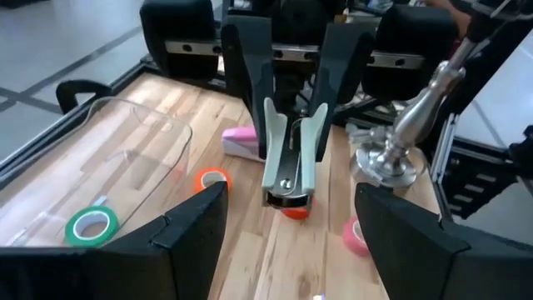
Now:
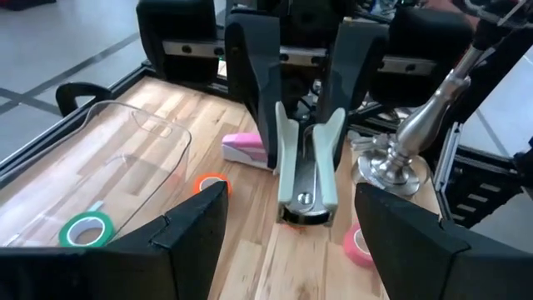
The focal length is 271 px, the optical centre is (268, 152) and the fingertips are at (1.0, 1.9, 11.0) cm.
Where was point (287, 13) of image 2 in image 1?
[279, 13]
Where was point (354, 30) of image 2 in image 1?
[341, 28]
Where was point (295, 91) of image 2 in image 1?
[290, 86]
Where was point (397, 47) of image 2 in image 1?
[387, 43]
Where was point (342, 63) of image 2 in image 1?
[330, 59]
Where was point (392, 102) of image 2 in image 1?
[384, 95]
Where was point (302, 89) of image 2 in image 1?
[298, 84]
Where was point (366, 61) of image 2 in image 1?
[353, 57]
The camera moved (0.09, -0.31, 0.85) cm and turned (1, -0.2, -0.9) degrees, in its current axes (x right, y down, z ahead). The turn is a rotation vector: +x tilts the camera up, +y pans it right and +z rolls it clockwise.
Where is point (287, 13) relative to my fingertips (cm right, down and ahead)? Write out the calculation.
Same point in image 1: (279, 13)
Lens distortion: small
Corrected for the turn = (279, 13) rotated by (-1, 0.2, 0.9) degrees = (282, 19)
Shift in y = 19 − 13 = 6 px, too small to triangulate
Depth ≈ 16.1 cm
Right of the camera = (x − centre x) × depth / focal length = (287 − 268) × 16.1 / 271 = 1.1 cm
Down from the camera = (y − centre y) × depth / focal length = (13 − 152) × 16.1 / 271 = -8.3 cm
Offset = (right, down, depth) − fingertips = (1.1, -8.3, 16.1) − (1.0, 1.9, 11.0) = (0.1, -10.2, 5.1) cm
Between the fingers? no
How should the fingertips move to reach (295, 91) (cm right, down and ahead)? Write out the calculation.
Same point in image 1: (290, 86)
Lens distortion: small
Corrected for the turn = (290, 86) rotated by (-1, 0.2, 0.9) degrees = (292, 91)
Shift in x = 292 − 295 = -3 px, too small to triangulate
Depth ≈ 19.9 cm
Right of the camera = (x − centre x) × depth / focal length = (295 − 268) × 19.9 / 271 = 2.0 cm
Down from the camera = (y − centre y) × depth / focal length = (91 − 152) × 19.9 / 271 = -4.5 cm
Offset = (right, down, depth) − fingertips = (2.0, -4.5, 19.9) − (1.0, 1.9, 11.0) = (1.0, -6.4, 8.9) cm
Between the fingers? no
